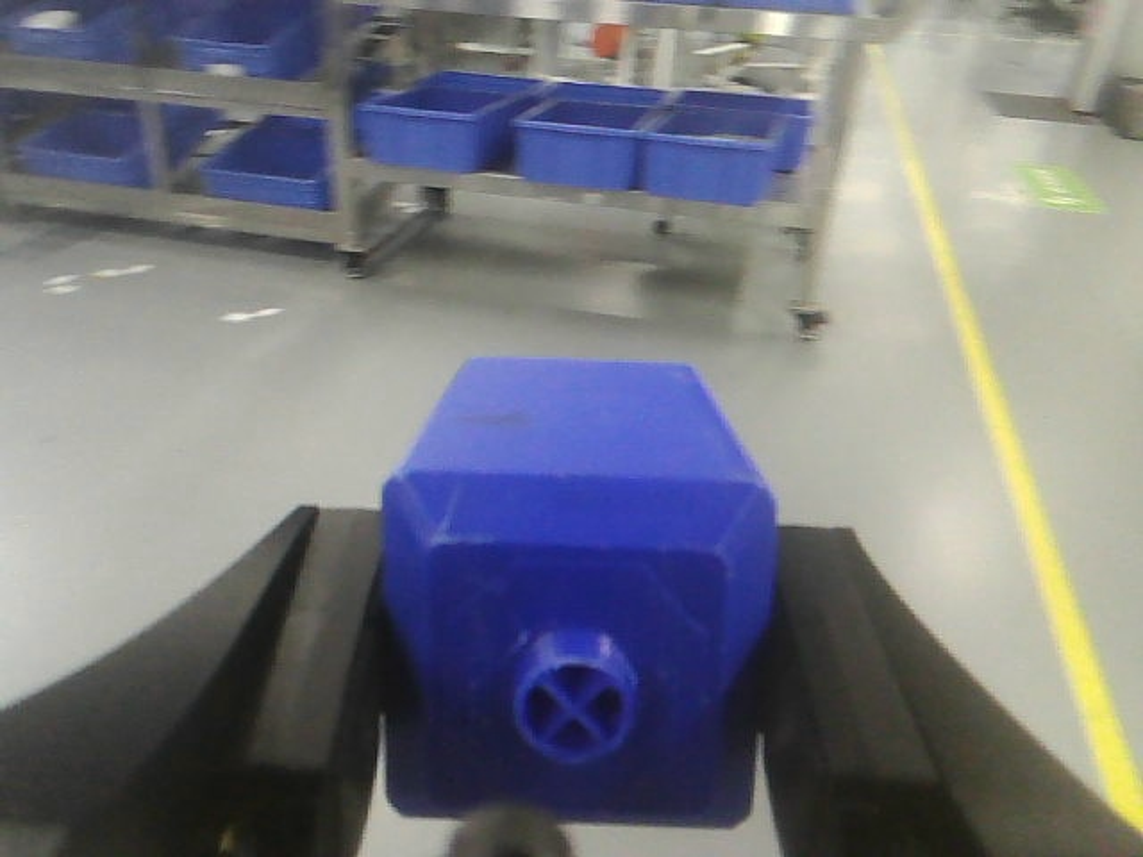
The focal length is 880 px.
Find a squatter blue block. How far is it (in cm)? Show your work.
Position in the image: (581, 534)
Edge pixels: (384, 582), (770, 598)
Size in the image = √((770 - 384)² + (598 - 582)²) = 386 px
True size ≈ 4.2 cm
Distance = focal length × true size / size in the image = 880 × 4.2 / 386 = 9.6 cm
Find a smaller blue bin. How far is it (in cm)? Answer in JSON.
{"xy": [704, 156], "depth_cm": 223.6}
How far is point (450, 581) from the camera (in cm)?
8.9
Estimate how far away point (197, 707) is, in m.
0.071
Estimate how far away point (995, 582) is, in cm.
163.0
